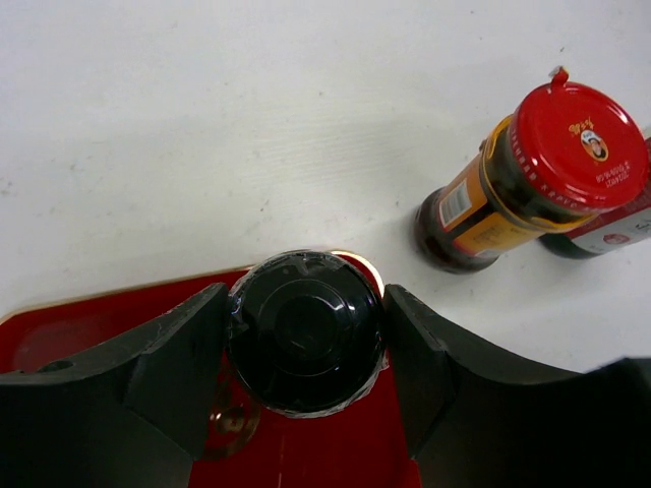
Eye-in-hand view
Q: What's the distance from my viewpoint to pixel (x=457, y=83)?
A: 351 mm
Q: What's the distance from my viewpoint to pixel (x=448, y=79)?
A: 351 mm
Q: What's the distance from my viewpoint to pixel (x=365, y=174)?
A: 308 mm
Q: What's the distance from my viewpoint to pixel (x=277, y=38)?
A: 334 mm
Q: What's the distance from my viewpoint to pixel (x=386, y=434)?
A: 253 mm
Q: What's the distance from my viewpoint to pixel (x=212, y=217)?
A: 279 mm
